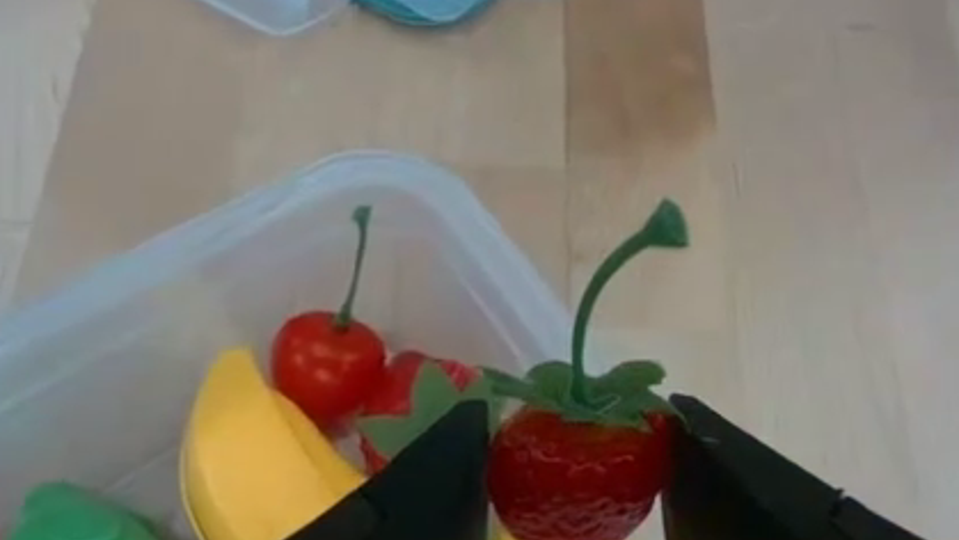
Relative to the gripper's fingertips, the more distant of the yellow toy banana seen at (264, 483) and the small red toy strawberry seen at (575, 472) is the yellow toy banana.
the on-screen vertical direction for getting the green stem seen at (351, 289) to the yellow toy banana seen at (264, 483) is down
the depth move for the small red toy strawberry seen at (575, 472) to reach the green stem seen at (351, 289), relative to the camera, is farther
The photo shows the green stem seen at (351, 289), relative to the small red toy strawberry seen at (575, 472), on the left.
